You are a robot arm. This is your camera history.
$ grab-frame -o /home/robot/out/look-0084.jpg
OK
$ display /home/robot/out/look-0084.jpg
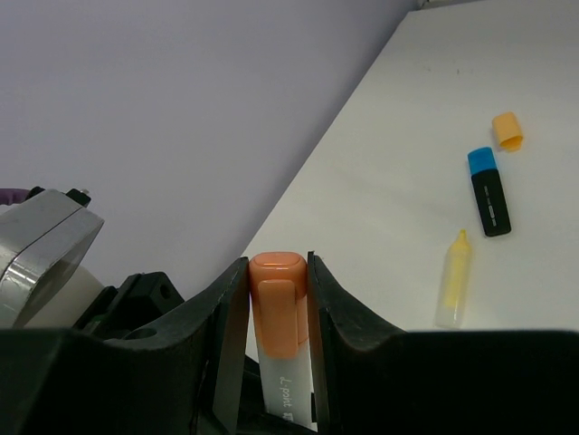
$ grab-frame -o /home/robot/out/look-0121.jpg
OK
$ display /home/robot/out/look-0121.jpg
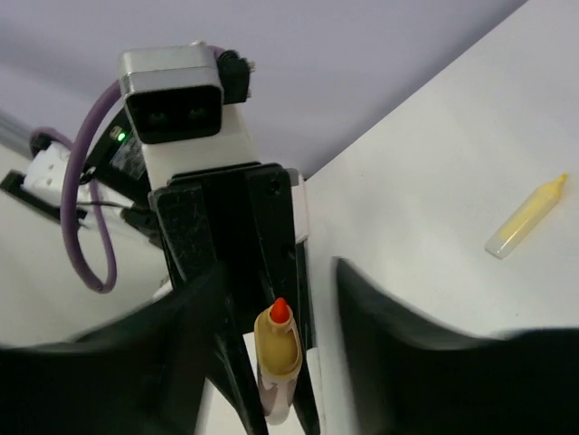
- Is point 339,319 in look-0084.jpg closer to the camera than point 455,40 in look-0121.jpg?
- yes
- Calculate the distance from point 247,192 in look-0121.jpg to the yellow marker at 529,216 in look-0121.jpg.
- about 30.6 cm
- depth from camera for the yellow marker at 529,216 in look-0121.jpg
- about 34.8 cm
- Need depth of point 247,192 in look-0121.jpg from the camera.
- about 18.1 cm
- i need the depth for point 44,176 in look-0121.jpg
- about 40.0 cm
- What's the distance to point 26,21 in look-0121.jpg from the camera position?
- about 54.3 cm
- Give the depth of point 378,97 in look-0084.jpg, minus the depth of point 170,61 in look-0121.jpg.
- 42.3 cm
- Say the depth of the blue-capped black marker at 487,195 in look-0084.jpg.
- about 36.8 cm
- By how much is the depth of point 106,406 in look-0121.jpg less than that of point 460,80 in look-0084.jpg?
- 42.8 cm
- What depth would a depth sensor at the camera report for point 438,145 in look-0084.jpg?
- about 45.7 cm
